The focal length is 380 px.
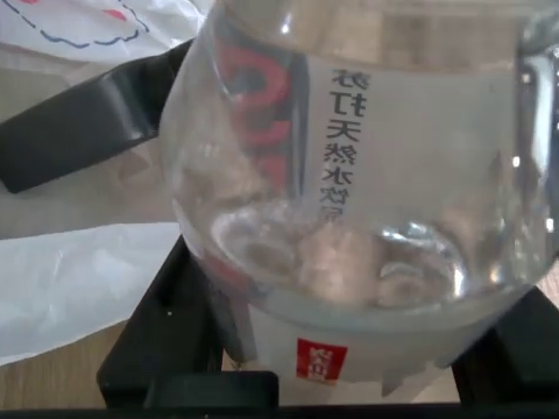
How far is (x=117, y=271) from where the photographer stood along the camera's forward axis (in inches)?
6.45

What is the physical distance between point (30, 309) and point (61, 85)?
0.521 ft

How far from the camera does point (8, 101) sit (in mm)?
215

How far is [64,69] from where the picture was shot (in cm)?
23.7

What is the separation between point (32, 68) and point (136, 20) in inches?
2.70

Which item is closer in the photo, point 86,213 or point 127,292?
point 127,292

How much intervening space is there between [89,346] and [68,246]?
3.99 inches

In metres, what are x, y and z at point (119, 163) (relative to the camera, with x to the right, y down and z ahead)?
(-0.120, -0.035, 0.286)

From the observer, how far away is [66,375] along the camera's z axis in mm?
207

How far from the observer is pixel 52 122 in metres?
0.187

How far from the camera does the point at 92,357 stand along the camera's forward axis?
0.723ft

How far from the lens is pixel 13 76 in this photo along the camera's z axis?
8.59 inches

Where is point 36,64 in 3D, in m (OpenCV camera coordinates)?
(-0.145, -0.087, 0.227)

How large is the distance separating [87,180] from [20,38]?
9.2 centimetres

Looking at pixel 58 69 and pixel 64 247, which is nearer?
pixel 64 247

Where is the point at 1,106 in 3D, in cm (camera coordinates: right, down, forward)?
(-15.4, -5.7, 21.2)

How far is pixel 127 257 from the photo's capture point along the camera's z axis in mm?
166

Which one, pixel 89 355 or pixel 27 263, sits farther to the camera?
pixel 89 355

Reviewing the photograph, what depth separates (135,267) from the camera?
0.170 m

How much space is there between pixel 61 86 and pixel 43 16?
40 mm

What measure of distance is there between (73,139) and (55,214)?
0.249ft
